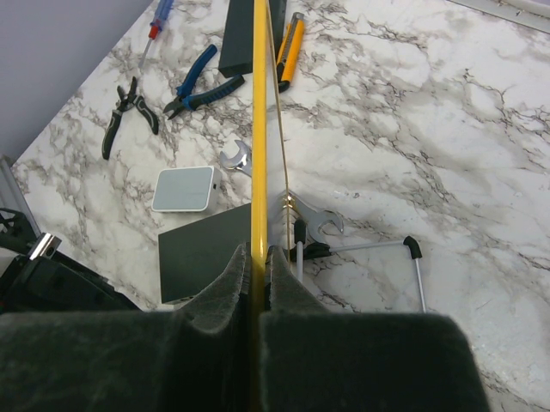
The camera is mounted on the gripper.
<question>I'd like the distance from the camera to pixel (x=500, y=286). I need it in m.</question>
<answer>0.332 m.</answer>
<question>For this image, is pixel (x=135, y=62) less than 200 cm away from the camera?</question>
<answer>Yep.</answer>
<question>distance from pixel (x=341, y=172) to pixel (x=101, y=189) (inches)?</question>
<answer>17.0 in.</answer>
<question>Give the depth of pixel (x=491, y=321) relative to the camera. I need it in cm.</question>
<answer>32.6 cm.</answer>
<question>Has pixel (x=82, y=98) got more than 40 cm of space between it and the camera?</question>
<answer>Yep.</answer>
